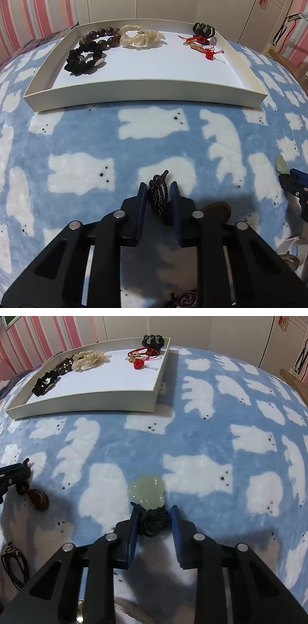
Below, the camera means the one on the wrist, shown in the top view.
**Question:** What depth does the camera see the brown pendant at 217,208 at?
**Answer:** Maybe 11.9 centimeters.

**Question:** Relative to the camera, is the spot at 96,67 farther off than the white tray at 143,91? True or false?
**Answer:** true

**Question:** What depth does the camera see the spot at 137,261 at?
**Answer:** The depth is 10.3 centimeters.

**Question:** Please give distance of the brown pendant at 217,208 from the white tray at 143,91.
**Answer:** Somewhere around 13.9 centimeters.

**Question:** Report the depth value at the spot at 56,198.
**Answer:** Looks like 11.6 centimeters.

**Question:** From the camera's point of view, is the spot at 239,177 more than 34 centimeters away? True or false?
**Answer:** false

